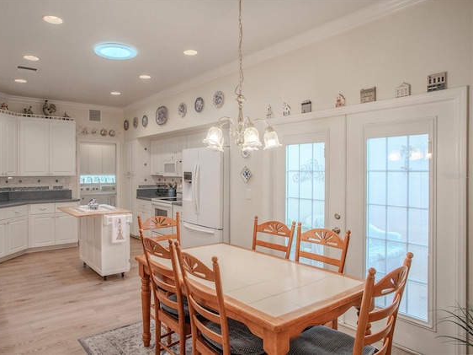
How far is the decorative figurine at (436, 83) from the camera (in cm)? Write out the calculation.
Edges: (437, 72), (437, 90)
True size ≈ 13.3 cm
Size in pixels = 90 - 72 = 18 px
Focal length ≈ 330 px
Distance = focal length * true size / size in pixels = 330 * 13.3 / 18 = 243.8 cm
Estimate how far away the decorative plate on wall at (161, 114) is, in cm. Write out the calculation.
Edges: (161, 105), (161, 125)
True size ≈ 35.9 cm
Size in pixels = 125 - 105 = 20 px
Distance = focal length * true size / size in pixels = 330 * 35.9 / 20 = 592.4 cm
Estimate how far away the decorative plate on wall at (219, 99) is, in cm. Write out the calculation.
Edges: (218, 90), (218, 108)
True size ≈ 24.2 cm
Size in pixels = 108 - 90 = 18 px
Distance = focal length * true size / size in pixels = 330 * 24.2 / 18 = 443.7 cm
